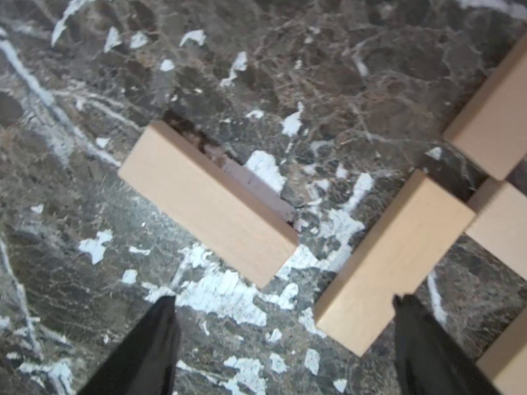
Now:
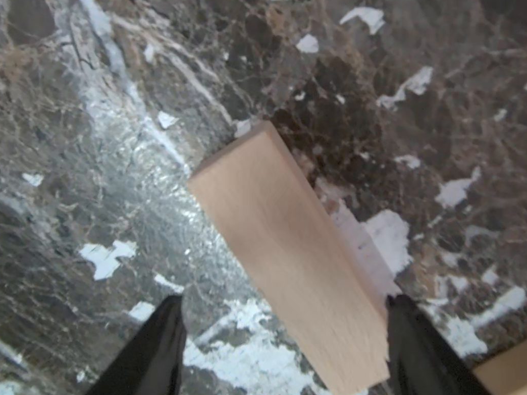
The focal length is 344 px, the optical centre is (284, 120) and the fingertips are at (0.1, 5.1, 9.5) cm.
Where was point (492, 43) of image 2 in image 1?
[273, 23]
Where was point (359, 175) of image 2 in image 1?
[229, 134]
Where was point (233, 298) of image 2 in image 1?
[183, 247]
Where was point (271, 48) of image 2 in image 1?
[147, 76]
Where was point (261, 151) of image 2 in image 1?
[152, 137]
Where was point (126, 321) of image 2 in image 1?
[122, 287]
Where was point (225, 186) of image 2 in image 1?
[141, 169]
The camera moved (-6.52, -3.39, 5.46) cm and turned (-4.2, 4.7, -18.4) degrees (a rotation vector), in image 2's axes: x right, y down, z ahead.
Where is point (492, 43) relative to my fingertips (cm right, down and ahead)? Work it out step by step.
Same point in image 1: (273, 23)
Lens distortion: small
With the camera's turn undone = (273, 23) rotated by (4.2, -4.7, 18.4) degrees = (281, -8)
Parallax in x = 281 − 492 = -211 px
Pixels from centre = 281 − 284 = -3 px
Depth = (focal length × move right − pixels from centre × move ahead) / parallax = (344 × (-6.52) − (-3) × 5.46) / (-211) = (-2242.88 − (-16.38)) / (-211) = -2226.5 / (-211) = 10.6 cm
Right of the camera ≈ 6.5 cm
Down from the camera ≈ -2.2 cm
Offset = (right, down, depth) − fingertips = (6.5, -2.2, 10.6) − (0.1, 5.1, 9.5) = (6.4, -7.3, 1.1) cm
Between the fingers? no
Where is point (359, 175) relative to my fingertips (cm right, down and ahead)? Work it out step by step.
Same point in image 1: (229, 134)
Lens distortion: small
With the camera's turn undone = (229, 134) rotated by (4.2, -4.7, 18.4) degrees = (202, 86)
Parallax in x = 202 − 359 = -157 px
Pixels from centre = 202 − 284 = -82 px
Depth = (focal length × move right − pixels from centre × move ahead) / parallax = (344 × (-6.52) − (-82) × 5.46) / (-157) = (-2242.88 − (-447.72)) / (-157) = -1795.16 / (-157) = 11.4 cm
Right of the camera = (x − centre x) × depth / focal length = (359 − 284) × 11.4 / 344 = 2.5 cm
Down from the camera = (y − centre y) × depth / focal length = (175 − 120) × 11.4 / 344 = 1.8 cm
Offset = (right, down, depth) − fingertips = (2.5, 1.8, 11.4) − (0.1, 5.1, 9.5) = (2.4, -3.3, 1.9) cm
Between the fingers? no
